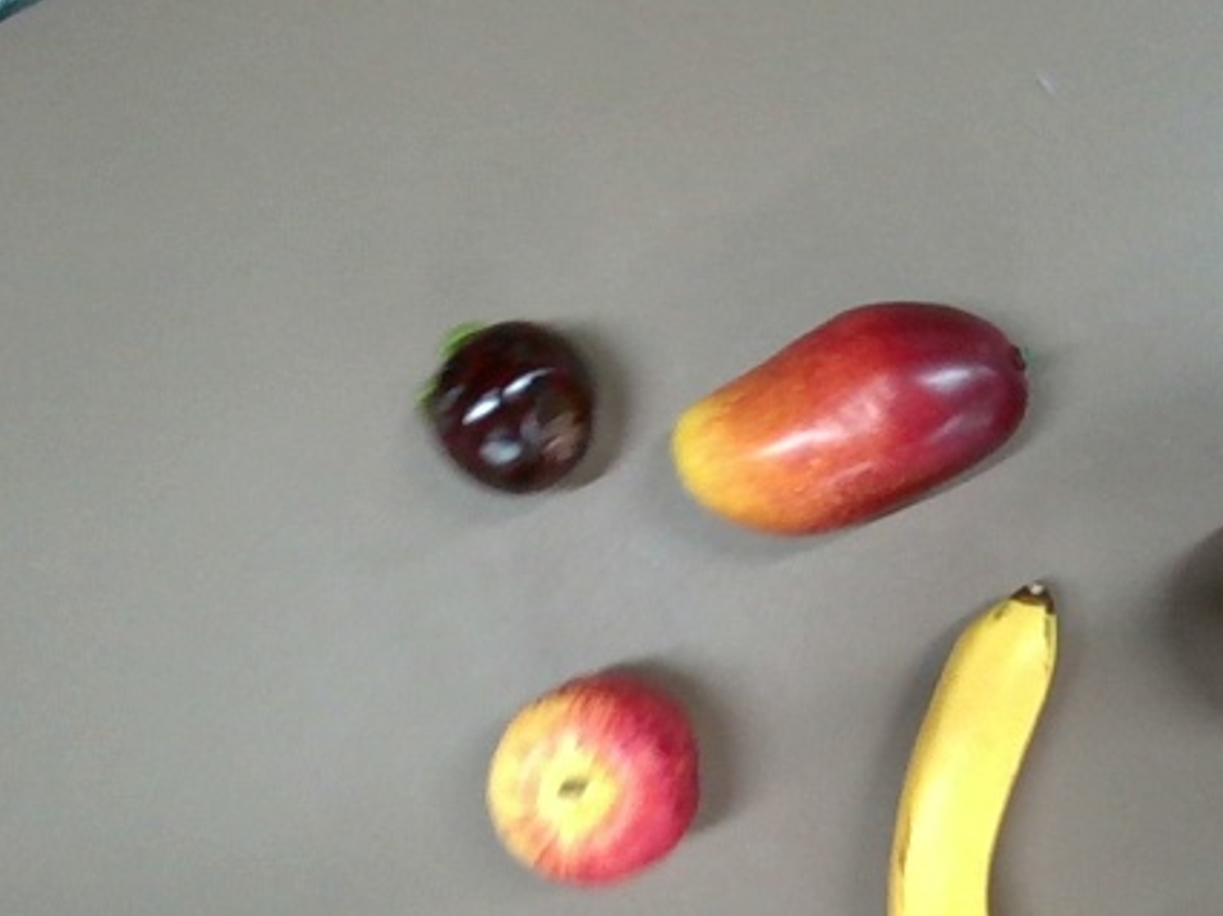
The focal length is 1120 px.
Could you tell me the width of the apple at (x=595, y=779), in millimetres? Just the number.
73
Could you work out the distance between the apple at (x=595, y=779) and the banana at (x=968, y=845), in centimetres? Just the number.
13.1
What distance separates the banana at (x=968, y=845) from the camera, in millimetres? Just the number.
389
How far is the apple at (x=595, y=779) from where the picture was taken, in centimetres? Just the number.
37.5
